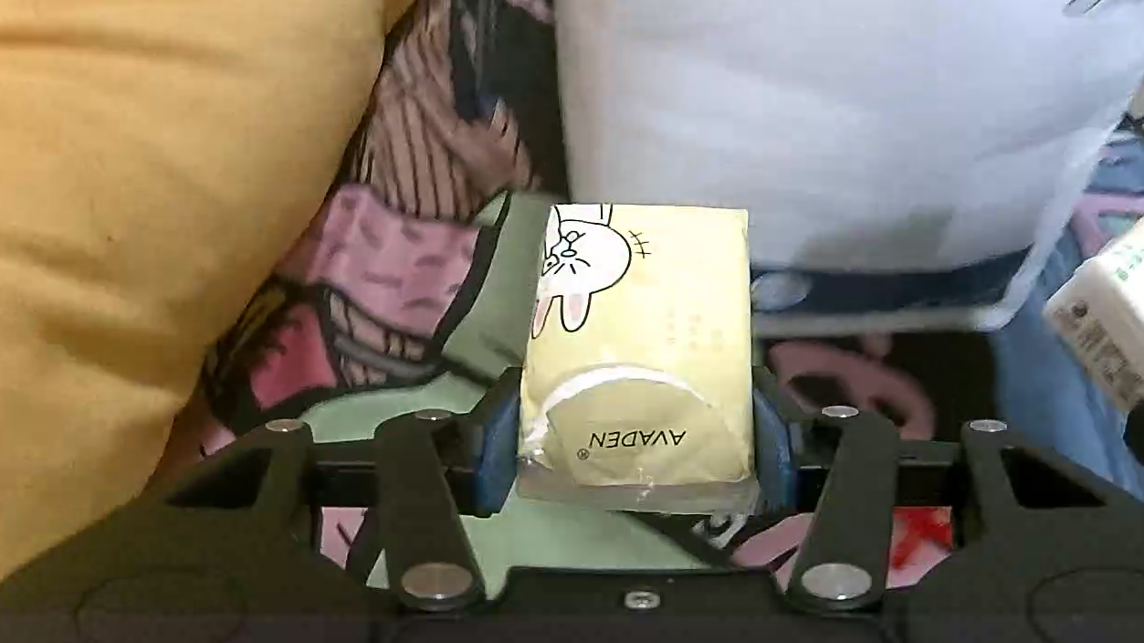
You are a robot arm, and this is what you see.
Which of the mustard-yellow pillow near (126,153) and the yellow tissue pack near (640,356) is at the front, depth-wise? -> the yellow tissue pack
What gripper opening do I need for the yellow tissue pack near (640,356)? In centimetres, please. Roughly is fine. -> 4 centimetres
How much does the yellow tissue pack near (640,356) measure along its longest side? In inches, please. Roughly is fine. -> 3 inches
